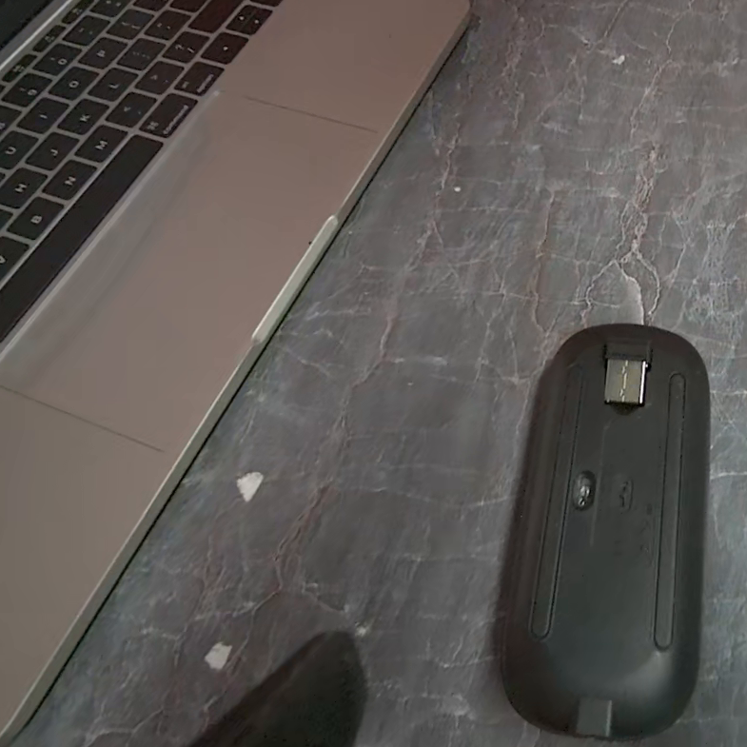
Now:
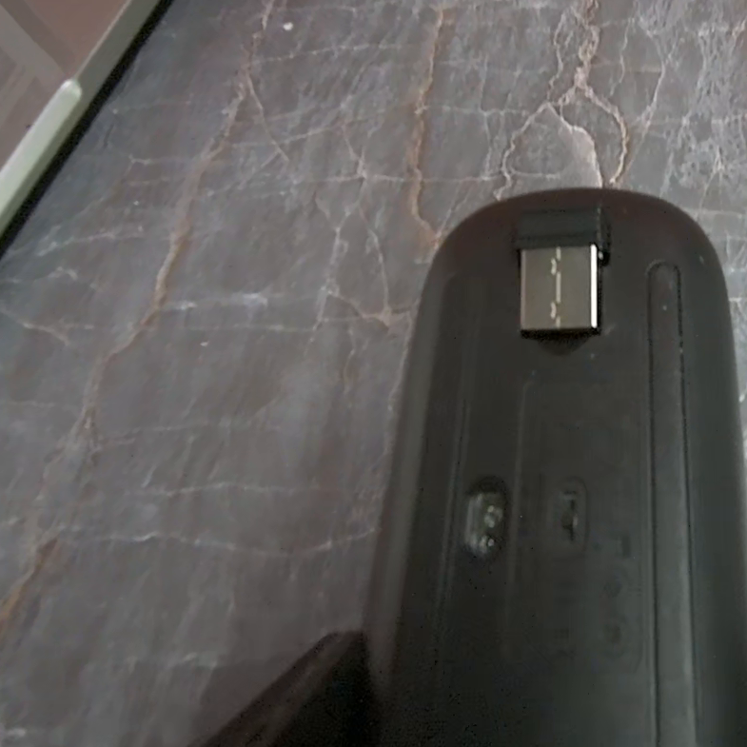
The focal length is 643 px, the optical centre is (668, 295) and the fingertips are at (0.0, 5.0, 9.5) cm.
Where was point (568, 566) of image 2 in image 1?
[621, 515]
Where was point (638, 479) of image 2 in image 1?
[657, 479]
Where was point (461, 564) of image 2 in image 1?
[571, 509]
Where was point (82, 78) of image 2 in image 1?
[339, 213]
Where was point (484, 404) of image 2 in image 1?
[584, 435]
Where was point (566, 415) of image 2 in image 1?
[625, 445]
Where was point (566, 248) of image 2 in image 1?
[631, 361]
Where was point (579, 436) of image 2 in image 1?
[630, 456]
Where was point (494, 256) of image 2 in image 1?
[591, 359]
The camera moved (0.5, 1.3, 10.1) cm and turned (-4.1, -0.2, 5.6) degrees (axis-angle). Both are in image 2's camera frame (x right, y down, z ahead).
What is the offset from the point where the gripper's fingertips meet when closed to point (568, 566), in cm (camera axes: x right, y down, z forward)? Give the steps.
In image 1: (621, 515)
Lens distortion: small, but non-square pixels can throw off triangulation
Estimated depth ≈ 8.5 cm
Right of the camera ≈ -1.3 cm
Down from the camera ≈ 3.4 cm
From the fingertips = (right, down, depth) - fingertips = (-1.3, 3.4, 8.5) - (0.0, 5.0, 9.5) = (-1.3, -1.6, -1.0) cm
Between the fingers? no
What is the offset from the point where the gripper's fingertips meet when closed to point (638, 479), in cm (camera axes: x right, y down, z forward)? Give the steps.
In image 1: (657, 479)
Lens distortion: small, but non-square pixels can throw off triangulation
Estimated depth ≈ 8.9 cm
Right of the camera ≈ -0.4 cm
Down from the camera ≈ 2.4 cm
From the fingertips = (right, down, depth) - fingertips = (-0.4, 2.4, 8.9) - (0.0, 5.0, 9.5) = (-0.4, -2.6, -0.6) cm
Between the fingers? no
